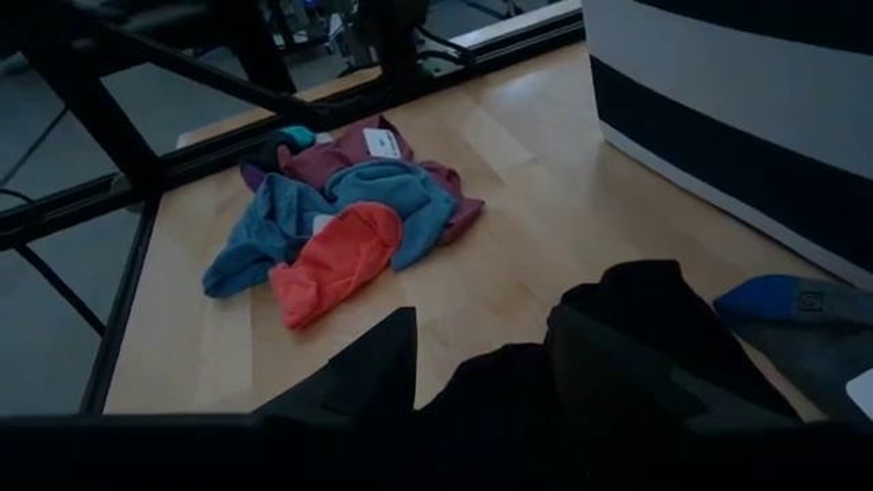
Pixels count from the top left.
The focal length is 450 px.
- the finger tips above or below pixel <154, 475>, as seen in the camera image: above
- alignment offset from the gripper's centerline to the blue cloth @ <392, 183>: left 2.2 in, then down 1.2 in
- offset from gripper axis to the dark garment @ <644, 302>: right 4.5 in, then down 2.9 in
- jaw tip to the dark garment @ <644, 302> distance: 7.9 in
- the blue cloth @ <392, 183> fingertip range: 12.0 in
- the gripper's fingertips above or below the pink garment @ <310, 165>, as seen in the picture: below
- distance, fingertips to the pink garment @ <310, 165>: 15.2 in
